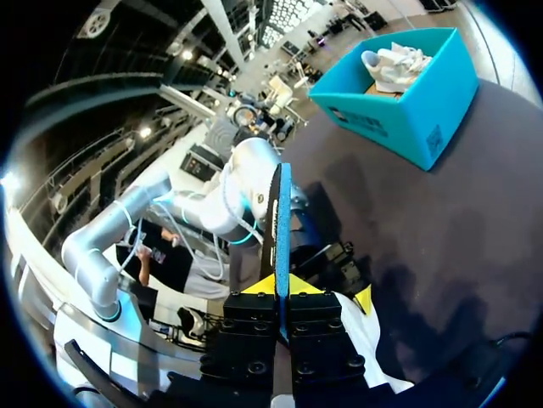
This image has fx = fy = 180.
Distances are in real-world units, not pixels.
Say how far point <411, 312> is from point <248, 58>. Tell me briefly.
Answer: About 7435 mm.
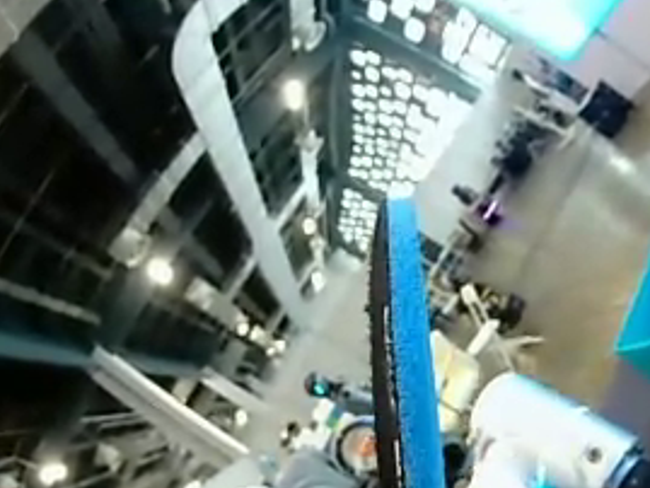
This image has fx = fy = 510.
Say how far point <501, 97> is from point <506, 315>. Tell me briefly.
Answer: About 3720 mm.
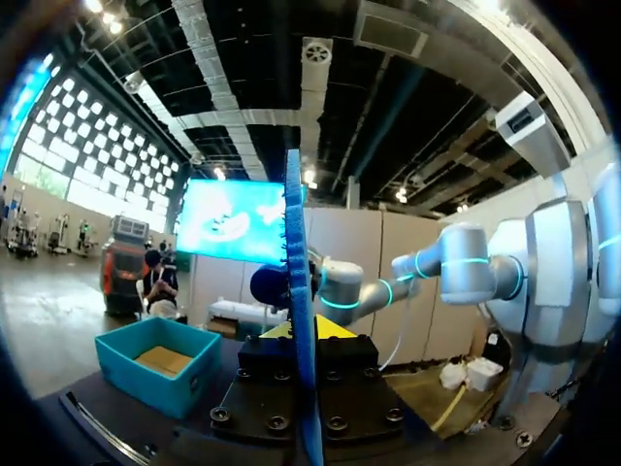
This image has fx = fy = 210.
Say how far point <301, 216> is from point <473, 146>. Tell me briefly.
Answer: About 6535 mm.
